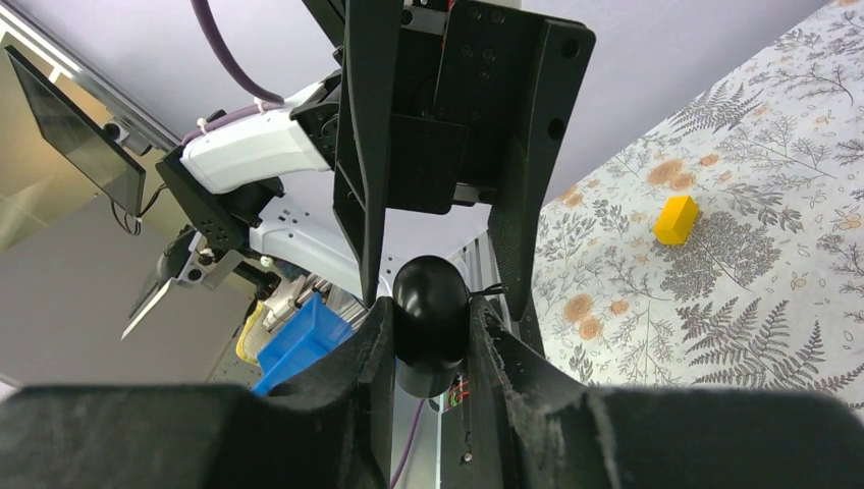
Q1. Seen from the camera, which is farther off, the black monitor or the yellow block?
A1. The black monitor.

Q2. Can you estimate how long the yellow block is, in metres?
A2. Approximately 0.057m.

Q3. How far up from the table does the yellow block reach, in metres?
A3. Approximately 0.025m.

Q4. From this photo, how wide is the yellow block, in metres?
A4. Approximately 0.035m.

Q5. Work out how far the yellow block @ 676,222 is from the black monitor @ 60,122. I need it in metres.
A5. Approximately 0.854m.

